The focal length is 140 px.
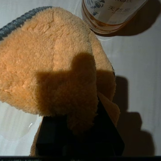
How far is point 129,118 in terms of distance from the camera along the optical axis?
20.6 cm

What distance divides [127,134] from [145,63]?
0.10 meters

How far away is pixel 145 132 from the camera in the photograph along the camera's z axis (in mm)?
206

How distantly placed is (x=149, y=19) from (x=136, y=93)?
0.10 meters

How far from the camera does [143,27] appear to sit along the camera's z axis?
210 mm

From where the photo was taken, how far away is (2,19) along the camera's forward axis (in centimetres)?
19.9

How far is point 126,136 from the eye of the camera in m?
0.20

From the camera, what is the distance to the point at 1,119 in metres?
0.19

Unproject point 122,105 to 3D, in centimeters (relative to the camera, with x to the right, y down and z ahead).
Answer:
(5.6, 3.4, 20.6)

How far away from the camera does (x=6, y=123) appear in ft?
0.63

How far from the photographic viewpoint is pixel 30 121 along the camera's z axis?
0.641 ft

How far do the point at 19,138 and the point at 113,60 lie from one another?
0.562 feet

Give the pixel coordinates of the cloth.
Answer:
[41, 67]

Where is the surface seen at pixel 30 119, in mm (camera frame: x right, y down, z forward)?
(-71, 55, 195)

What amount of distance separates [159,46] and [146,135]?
122 millimetres
